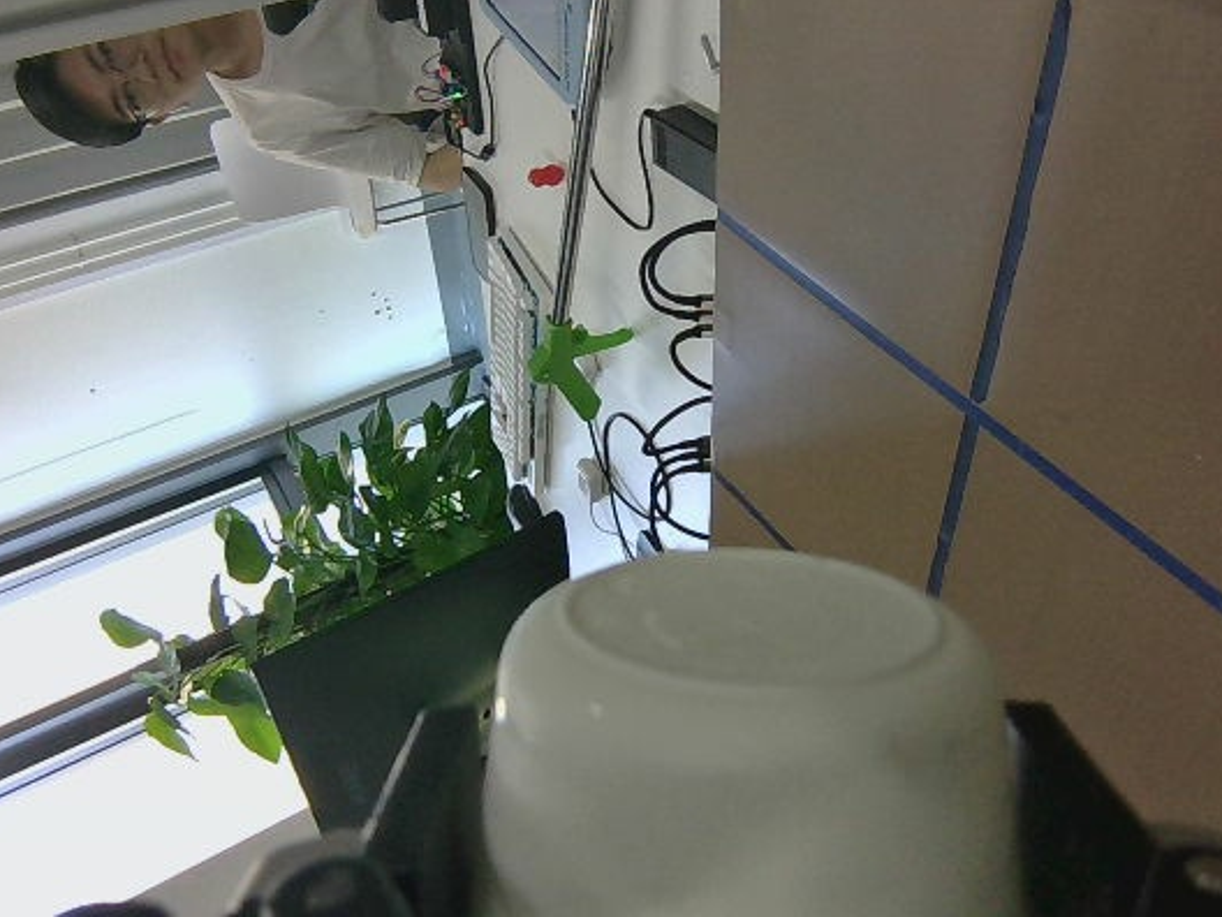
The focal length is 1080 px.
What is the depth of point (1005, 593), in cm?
60.0
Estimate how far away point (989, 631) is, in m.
0.625
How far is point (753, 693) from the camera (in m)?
0.118
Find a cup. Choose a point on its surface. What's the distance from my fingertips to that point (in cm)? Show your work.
Where the fingertips would meet: pixel (729, 749), depth ≈ 16.0 cm
Cup: pixel (762, 732), depth ≈ 11.3 cm
Ahead = object depth − fingertip depth = 11.3 − 16.0 = -4.7 cm
Right of the fingertips ≈ 0.0 cm
Down from the fingertips ≈ -1.8 cm
Distance = √(ahead² + right² + down²) = √((-4.7)² + 0.0² + (-1.8)²) = 5.0 cm
